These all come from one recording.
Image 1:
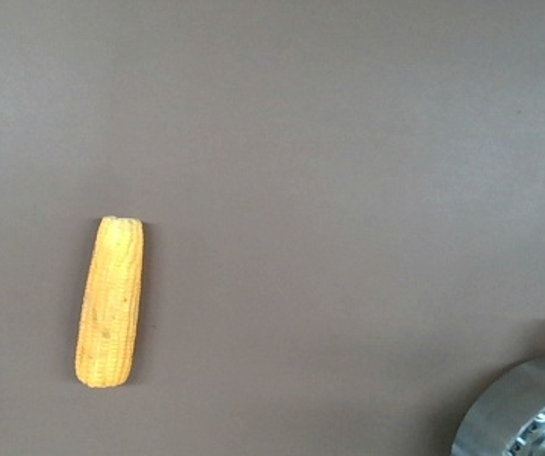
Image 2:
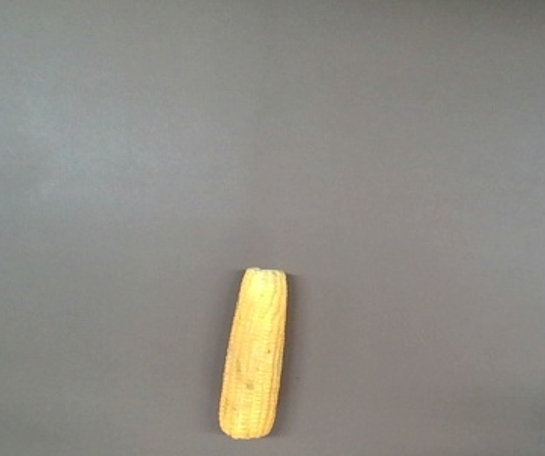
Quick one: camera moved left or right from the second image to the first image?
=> Right
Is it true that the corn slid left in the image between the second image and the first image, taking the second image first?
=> Yes
